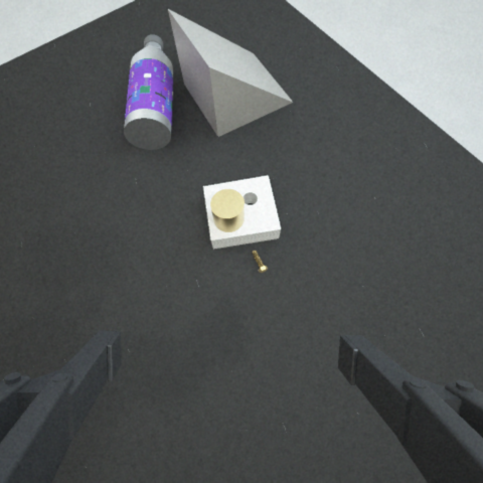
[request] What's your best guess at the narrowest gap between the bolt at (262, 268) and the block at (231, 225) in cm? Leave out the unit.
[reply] 1.3
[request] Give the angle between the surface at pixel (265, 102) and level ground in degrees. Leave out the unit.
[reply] 90
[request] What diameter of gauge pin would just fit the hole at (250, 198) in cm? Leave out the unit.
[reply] 1.8
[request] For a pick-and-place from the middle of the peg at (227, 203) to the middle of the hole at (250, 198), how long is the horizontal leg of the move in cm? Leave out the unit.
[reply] 3.6
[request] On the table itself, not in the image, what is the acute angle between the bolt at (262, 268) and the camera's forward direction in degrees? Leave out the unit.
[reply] 22
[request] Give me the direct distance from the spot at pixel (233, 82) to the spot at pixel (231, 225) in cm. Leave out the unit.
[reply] 17.9
